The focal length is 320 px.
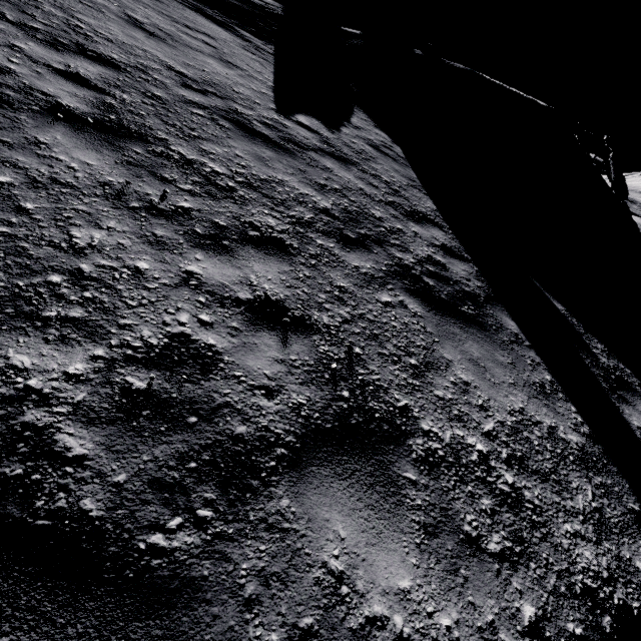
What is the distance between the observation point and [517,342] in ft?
14.4

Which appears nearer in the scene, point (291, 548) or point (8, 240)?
point (291, 548)

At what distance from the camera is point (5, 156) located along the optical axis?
2619mm

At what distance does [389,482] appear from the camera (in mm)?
2139

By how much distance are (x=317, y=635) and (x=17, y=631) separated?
45.7 inches

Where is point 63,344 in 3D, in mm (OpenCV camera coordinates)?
(-1475, 135, 1840)

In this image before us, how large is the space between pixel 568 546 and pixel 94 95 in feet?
21.7

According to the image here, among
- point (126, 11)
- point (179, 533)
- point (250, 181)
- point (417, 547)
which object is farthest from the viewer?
point (126, 11)

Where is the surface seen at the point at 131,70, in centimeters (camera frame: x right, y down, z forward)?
(-289, -382, 490)

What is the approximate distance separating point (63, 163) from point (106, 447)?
2.69 meters

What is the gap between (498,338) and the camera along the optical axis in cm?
422

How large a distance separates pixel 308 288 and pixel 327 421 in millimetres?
1389

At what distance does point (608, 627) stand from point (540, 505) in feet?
2.39

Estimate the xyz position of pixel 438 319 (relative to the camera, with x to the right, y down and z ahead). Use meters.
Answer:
(1.42, -0.01, 3.86)

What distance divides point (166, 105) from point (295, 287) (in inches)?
146

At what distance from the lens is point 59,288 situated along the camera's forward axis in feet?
6.73

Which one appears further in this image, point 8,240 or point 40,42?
point 40,42

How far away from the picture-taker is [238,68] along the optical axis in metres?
7.85

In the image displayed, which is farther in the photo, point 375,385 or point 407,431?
point 375,385

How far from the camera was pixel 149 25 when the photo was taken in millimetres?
7113

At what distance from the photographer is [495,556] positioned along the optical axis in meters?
2.11

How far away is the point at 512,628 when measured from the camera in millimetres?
1856

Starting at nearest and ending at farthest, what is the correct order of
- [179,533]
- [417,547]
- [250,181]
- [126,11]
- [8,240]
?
[179,533] → [417,547] → [8,240] → [250,181] → [126,11]
